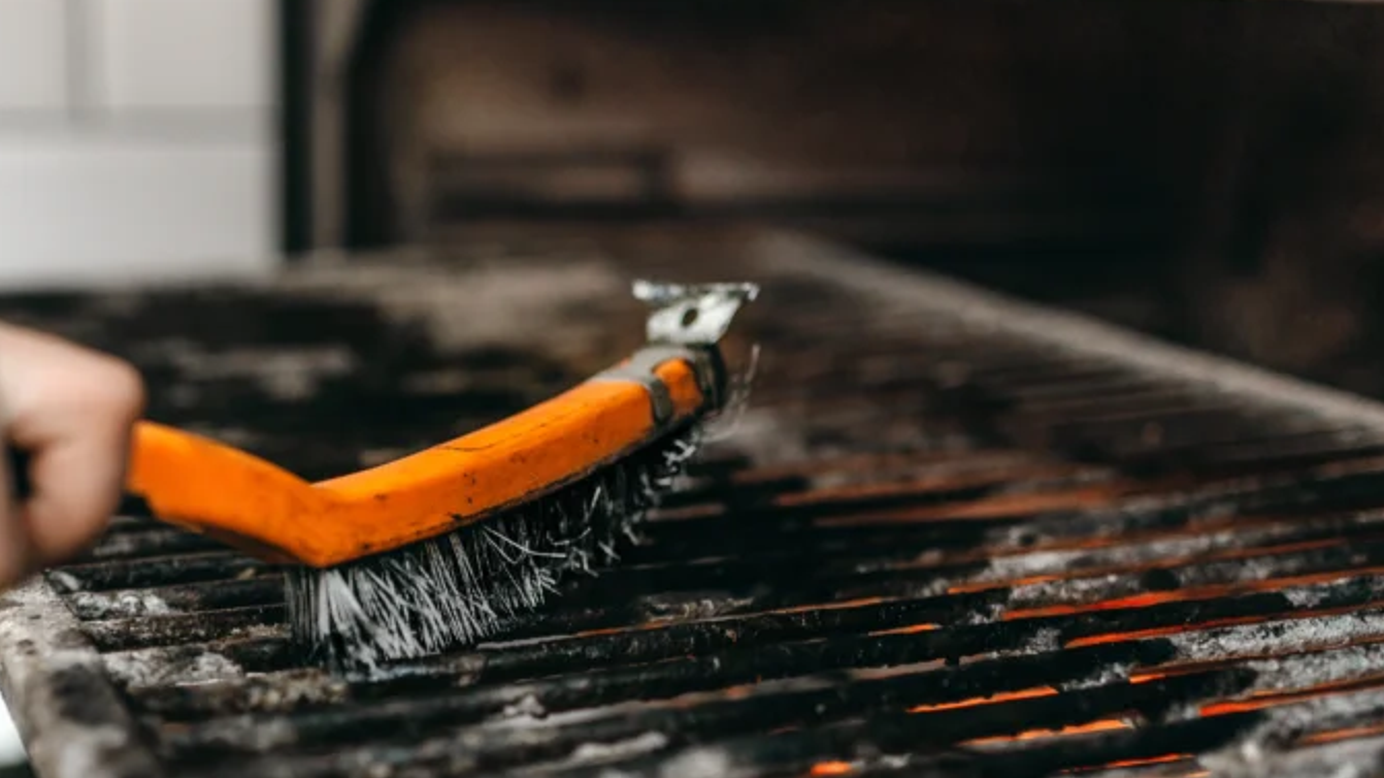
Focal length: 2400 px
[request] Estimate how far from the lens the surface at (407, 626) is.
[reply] Roughly 56.9 centimeters.
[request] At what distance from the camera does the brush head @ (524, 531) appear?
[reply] Roughly 60.4 centimeters.
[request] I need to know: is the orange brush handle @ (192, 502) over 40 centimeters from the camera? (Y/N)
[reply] Y.
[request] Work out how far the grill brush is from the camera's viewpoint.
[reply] Roughly 54.3 centimeters.
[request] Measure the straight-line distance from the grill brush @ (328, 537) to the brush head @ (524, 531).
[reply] Roughly 7.7 centimeters.
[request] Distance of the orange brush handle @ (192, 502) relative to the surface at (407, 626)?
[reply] Roughly 8.0 centimeters.
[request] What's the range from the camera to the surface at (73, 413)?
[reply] Roughly 47.5 centimeters.
